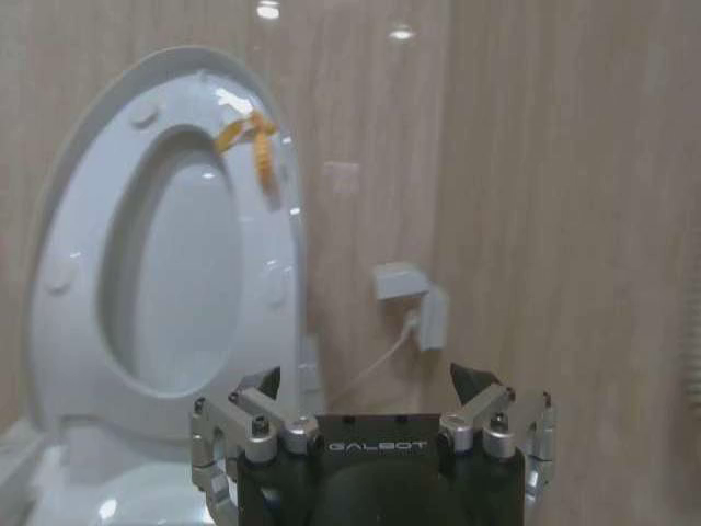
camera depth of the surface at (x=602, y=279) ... 14 inches
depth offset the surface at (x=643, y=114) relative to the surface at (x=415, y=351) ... -22 inches
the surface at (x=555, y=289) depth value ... 17 inches
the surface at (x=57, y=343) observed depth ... 19 inches
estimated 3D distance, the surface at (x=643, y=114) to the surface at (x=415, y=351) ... 25 inches
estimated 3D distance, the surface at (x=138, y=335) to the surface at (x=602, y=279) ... 25 inches
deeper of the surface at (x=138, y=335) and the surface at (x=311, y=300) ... the surface at (x=311, y=300)
